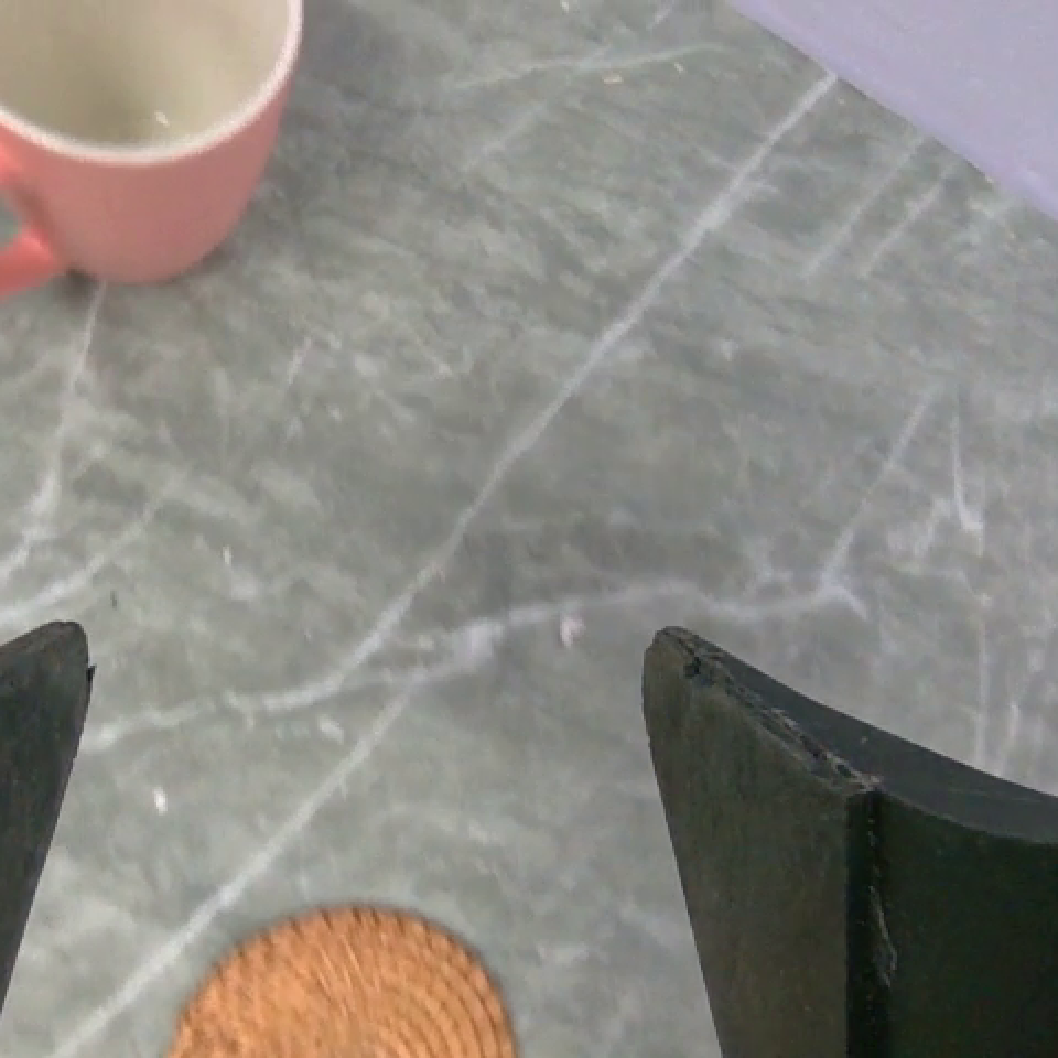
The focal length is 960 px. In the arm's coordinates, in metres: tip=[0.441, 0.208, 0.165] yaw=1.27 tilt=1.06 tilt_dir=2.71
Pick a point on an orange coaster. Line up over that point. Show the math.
Orange coaster: pixel (353, 981)
Where the gripper would land: (274, 671)
Gap right in the picture ≈ 0.026 m
Gap up in the picture ≈ -0.090 m
Picture right, in the arm's axes = (cos(yaw), sin(yaw)) = (cos(1.27), sin(1.27)) = (0.296, 0.955)
Picture up, in the arm's axes = (-sin(yaw), cos(yaw)) = (-0.955, 0.296)
Move = gap right × picture right + gap up × picture up = 0.026 × (0.296, 0.955) + (-0.090) × (-0.955, 0.296) = (0.094, -0.002) m
Goal = tip + move = (0.441, 0.208) + (0.094, -0.002) = (0.535, 0.206) m
Distance to move = √(0.094² + (-0.002)²) = 0.094 m
Lined up already (within 0.02 m)? 0.094 ≥ 0.02, so no
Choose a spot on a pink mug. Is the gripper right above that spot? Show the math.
Pink mug: pixel (120, 93)
Where the gripper would land: (274, 671)
Gap right in the picture ≈ -0.055 m
Gap up in the picture ≈ 0.183 m
Picture right, in the arm's axes = (cos(yaw), sin(yaw)) = (cos(1.27), sin(1.27)) = (0.296, 0.955)
Picture up, in the arm's axes = (-sin(yaw), cos(yaw)) = (-0.955, 0.296)
Move = gap right × picture right + gap up × picture up = -0.055 × (0.296, 0.955) + 0.183 × (-0.955, 0.296) = (-0.191, 0.002) m
Goal = tip + move = (0.441, 0.208) + (-0.191, 0.002) = (0.250, 0.210) m
Distance to move = √((-0.191)² + 0.002²) = 0.191 m
Lined up (within 0.02 m)? 0.191 ≥ 0.02, so no
